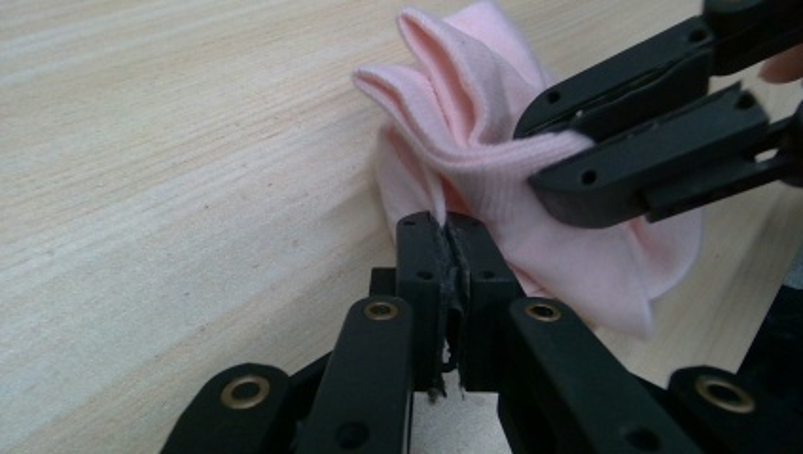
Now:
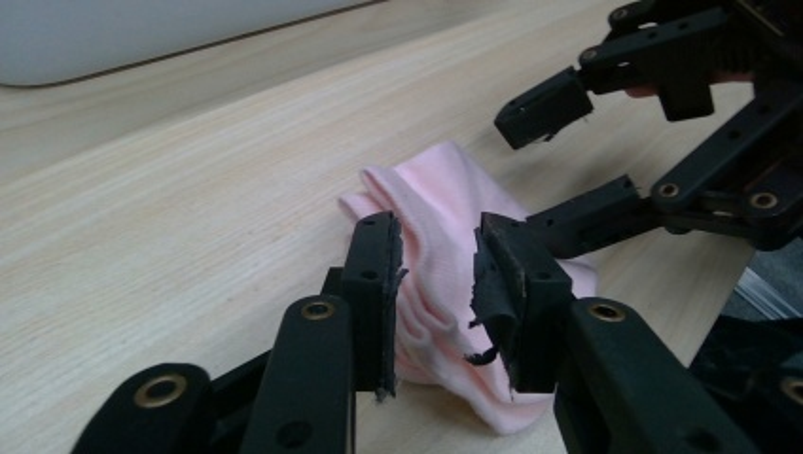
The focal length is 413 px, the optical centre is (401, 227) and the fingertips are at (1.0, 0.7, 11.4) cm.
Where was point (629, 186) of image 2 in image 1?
[750, 105]
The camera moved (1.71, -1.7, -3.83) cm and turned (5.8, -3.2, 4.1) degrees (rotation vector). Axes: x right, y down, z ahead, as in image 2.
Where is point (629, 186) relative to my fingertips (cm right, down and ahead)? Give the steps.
Same point in image 1: (750, 105)
Lens distortion: small
With the camera's turn undone = (750, 105) rotated by (-5.8, 3.2, -4.1) degrees = (772, 119)
Parallax in x = 772 − 629 = 143 px
Pixels from centre = 772 − 401 = 371 px
Depth = (focal length × move right − pixels from centre × move ahead) / parallax = (413 × 1.71 − 371 × (-3.83)) / 143 = (706.23 − (-1420.93)) / 143 = 2127.16 / 143 = 14.9 cm
Right of the camera = (x − centre x) × depth / focal length = (629 − 401) × 14.9 / 413 = 8.2 cm
Down from the camera = (y − centre y) × depth / focal length = (186 − 227) × 14.9 / 413 = -1.5 cm
Offset = (right, down, depth) − fingertips = (8.2, -1.5, 14.9) − (1.0, 0.7, 11.4) = (7.2, -2.2, 3.5) cm
If I closed now, would that point be between the fingertips? no
